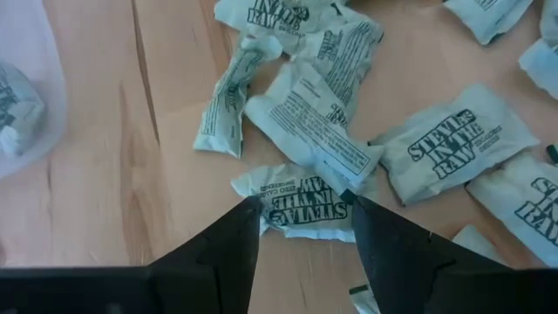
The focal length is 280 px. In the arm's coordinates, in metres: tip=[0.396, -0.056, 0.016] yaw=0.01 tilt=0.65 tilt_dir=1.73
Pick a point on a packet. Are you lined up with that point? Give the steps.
Packet: at (288, 205)
Spot straight below the gripper: (307, 210)
Error right in the picture ≈ -0.007 m
Error up in the picture ≈ 0.001 m
Picture right, in the arm's axes = (cos(yaw), sin(yaw)) = (cos(0.01), sin(0.01)) = (1.000, 0.010)
Picture up, in the arm's axes = (-sin(yaw), cos(yaw)) = (-0.010, 1.000)
Move = error right × picture right + error up × picture up = -0.007 × (1.000, 0.010) + 0.001 × (-0.010, 1.000) = (-0.007, 0.001) m
New position = tip + move = (0.396, -0.056) + (-0.007, 0.001) = (0.389, -0.055) m
Length of the move = √((-0.007)² + 0.001²) = 0.007 m
Lined up (within 0.02 m)? 0.007 < 0.02, so yes
